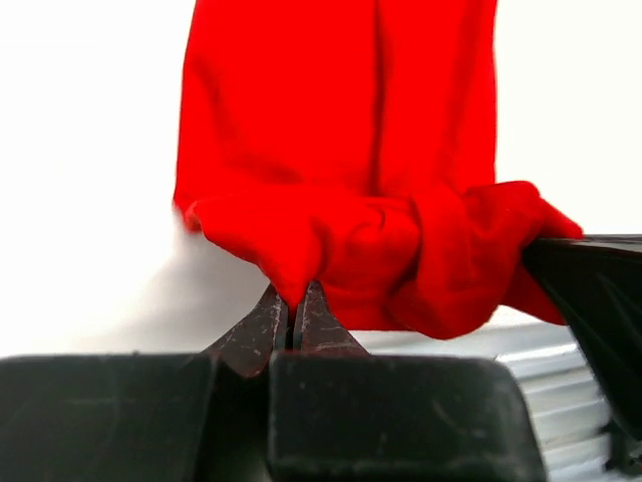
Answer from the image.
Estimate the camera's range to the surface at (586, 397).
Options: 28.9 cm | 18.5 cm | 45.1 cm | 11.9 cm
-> 28.9 cm
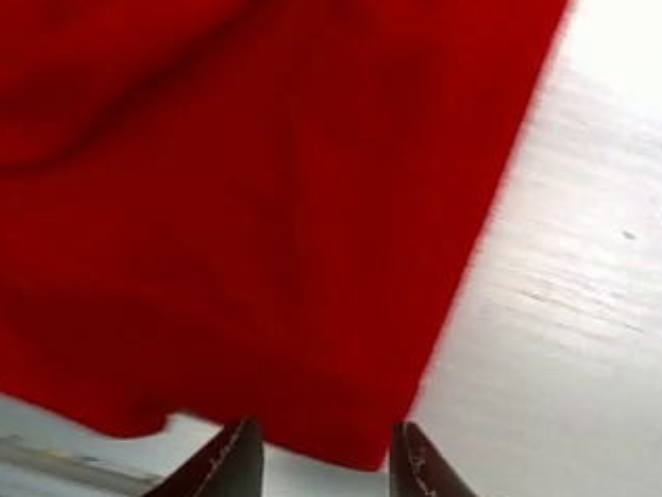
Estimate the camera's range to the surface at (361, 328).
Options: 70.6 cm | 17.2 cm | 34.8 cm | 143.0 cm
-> 17.2 cm
